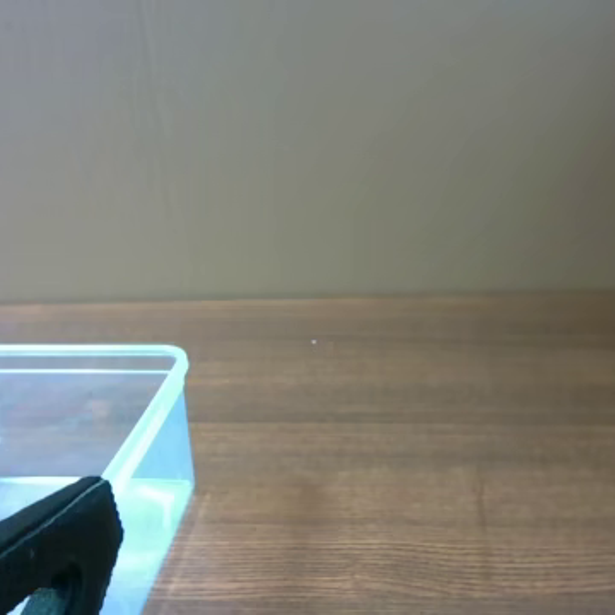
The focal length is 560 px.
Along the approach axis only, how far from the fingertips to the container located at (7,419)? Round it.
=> 22 centimeters forward.
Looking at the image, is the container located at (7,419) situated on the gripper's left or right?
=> I'd say left.
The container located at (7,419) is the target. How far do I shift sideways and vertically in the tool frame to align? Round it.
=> The gripper should go 24 centimeters left and 14 centimeters down.
